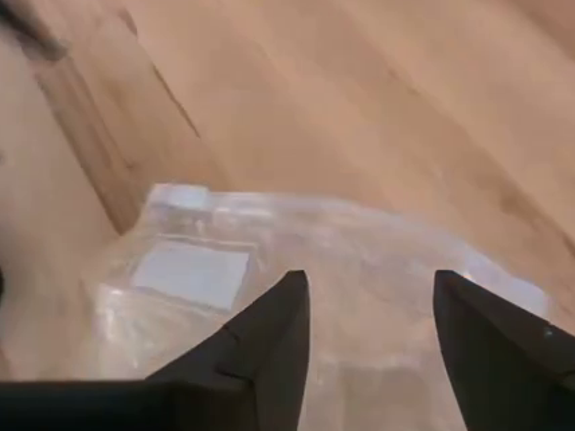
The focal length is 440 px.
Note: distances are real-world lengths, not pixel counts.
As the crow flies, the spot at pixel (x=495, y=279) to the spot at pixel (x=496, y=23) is 12.0 centimetres.
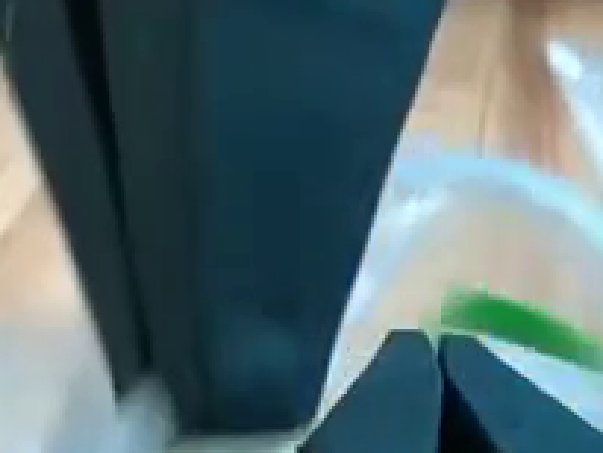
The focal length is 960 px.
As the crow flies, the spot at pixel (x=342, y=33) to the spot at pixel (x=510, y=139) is 34.0 centimetres.
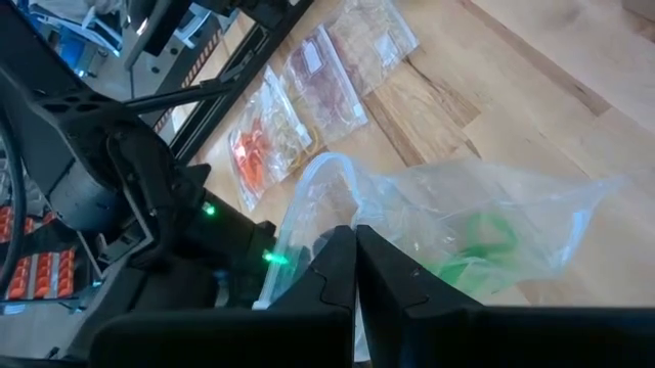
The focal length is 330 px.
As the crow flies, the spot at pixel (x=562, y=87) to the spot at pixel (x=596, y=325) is 29.4 centimetres.
